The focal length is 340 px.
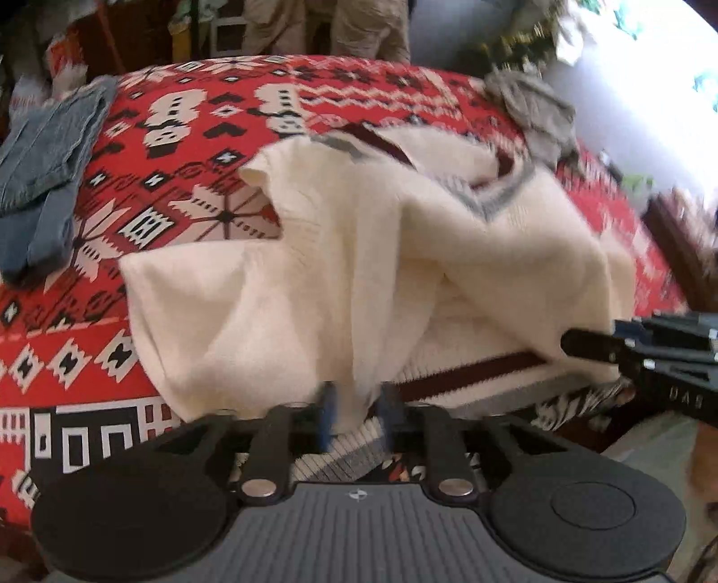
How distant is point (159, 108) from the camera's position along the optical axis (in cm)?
27.8

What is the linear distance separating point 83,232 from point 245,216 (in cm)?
14.3

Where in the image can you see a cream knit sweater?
(359, 250)

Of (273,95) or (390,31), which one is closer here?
(273,95)

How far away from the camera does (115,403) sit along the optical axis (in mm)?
154

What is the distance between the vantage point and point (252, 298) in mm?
147

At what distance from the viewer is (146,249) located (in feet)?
0.664

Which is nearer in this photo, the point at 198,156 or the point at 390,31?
the point at 198,156

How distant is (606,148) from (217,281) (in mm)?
1450

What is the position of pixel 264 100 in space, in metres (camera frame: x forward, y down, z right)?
(0.314, -0.242, -0.107)

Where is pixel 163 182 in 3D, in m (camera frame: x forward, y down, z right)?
(0.232, -0.110, -0.165)

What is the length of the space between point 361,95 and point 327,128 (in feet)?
0.350

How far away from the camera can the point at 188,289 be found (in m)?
0.148

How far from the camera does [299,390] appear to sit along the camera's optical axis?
140mm

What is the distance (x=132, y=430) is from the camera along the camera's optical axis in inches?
5.92

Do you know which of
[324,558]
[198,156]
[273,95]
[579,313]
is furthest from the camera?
[273,95]

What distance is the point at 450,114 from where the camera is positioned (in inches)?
15.06

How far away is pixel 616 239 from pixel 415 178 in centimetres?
38.8
